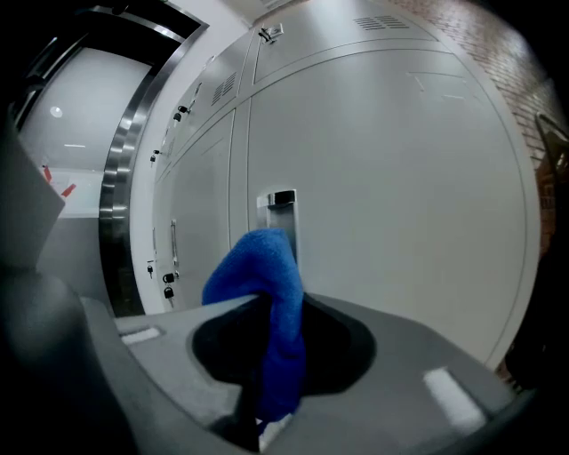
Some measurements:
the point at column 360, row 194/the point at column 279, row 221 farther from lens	the point at column 279, row 221
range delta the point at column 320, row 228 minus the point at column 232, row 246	-0.050 m
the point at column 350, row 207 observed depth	0.088 m
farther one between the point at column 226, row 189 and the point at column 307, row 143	the point at column 226, row 189
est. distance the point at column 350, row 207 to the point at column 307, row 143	0.065 m
